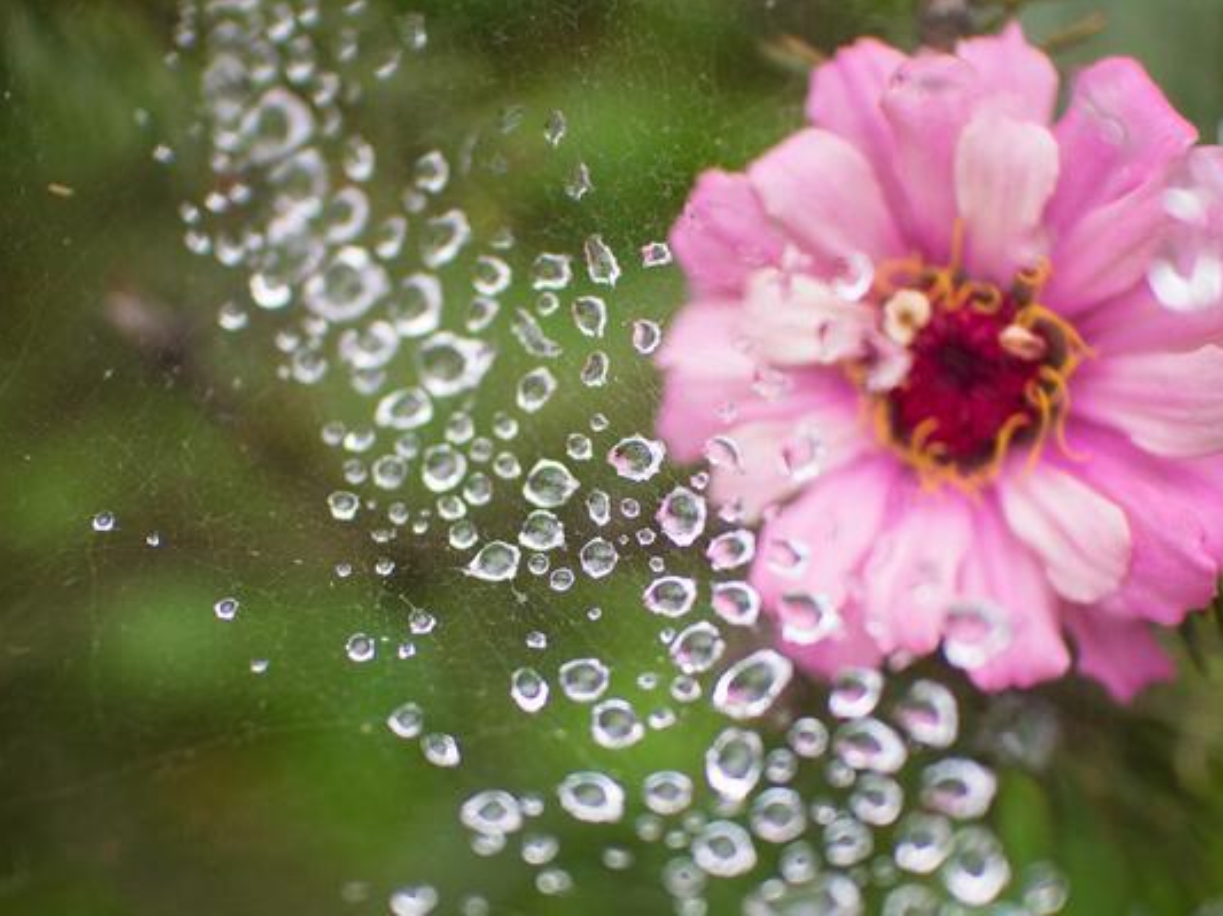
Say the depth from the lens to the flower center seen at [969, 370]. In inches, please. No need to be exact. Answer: 8 inches
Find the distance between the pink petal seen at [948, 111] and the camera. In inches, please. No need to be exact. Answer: 8 inches
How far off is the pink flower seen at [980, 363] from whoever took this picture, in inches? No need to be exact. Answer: 8 inches
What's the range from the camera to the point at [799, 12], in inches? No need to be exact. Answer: 8 inches
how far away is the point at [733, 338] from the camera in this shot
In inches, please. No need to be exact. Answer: 8 inches
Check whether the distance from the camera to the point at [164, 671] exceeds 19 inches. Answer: no
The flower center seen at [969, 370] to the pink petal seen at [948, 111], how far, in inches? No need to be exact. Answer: 1 inch
